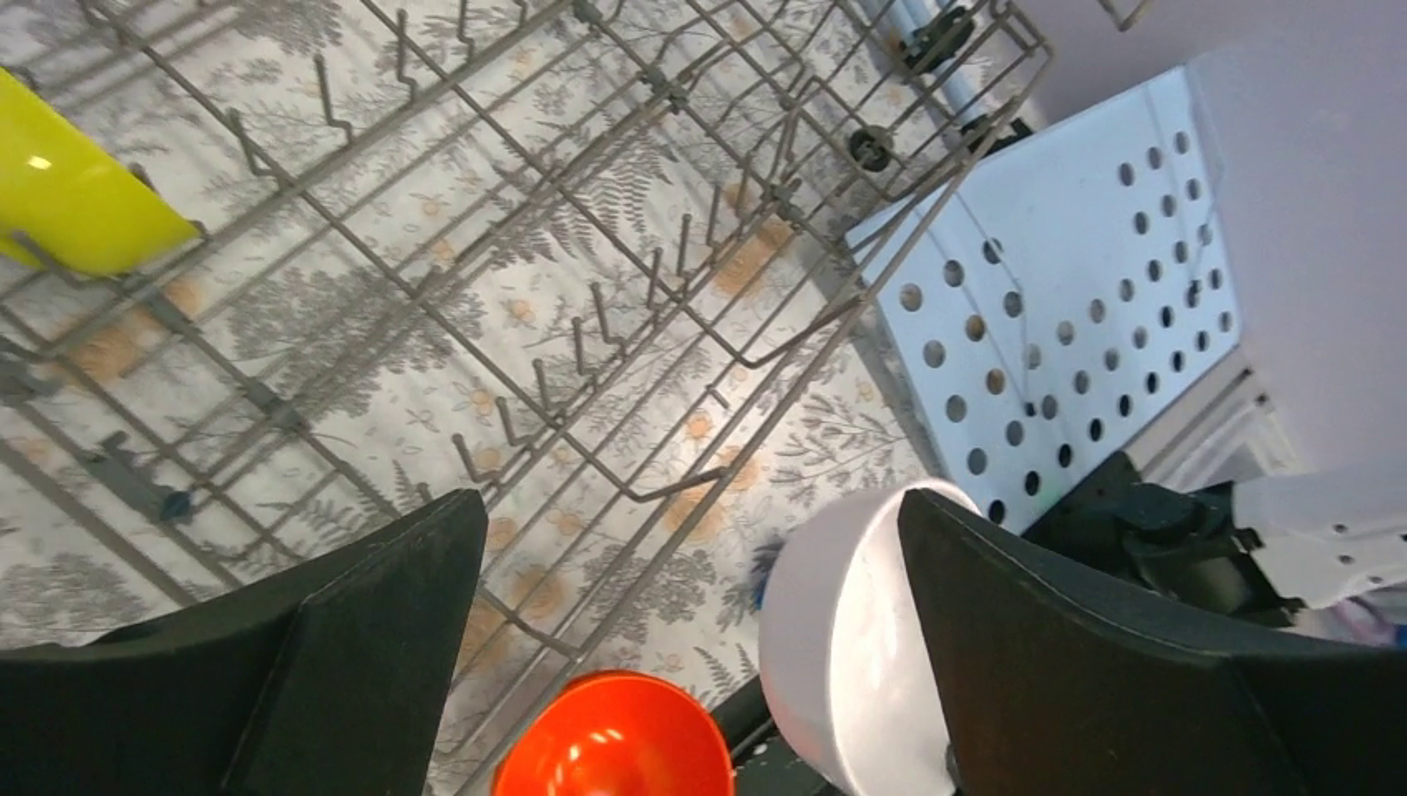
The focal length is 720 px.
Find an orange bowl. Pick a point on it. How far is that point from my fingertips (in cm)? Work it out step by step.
Where the fingertips would meet: pixel (696, 496), depth: about 14.9 cm
Orange bowl: pixel (623, 738), depth: about 35.7 cm
Forward = object depth - fingertip depth = 35.7 - 14.9 = 20.8 cm
Right of the fingertips: about -4.0 cm
Down from the fingertips: about 14.9 cm
Distance = sqrt(forward^2 + right^2 + down^2) = sqrt(20.8^2 + (-4.0)^2 + 14.9^2) = 25.9 cm
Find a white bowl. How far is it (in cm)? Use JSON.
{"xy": [813, 679], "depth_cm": 21.1}
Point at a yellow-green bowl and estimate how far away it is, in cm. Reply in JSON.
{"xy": [75, 199], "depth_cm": 26.0}
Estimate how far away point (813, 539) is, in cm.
23.4
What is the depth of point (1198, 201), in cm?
63.6
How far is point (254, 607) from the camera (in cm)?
8.2
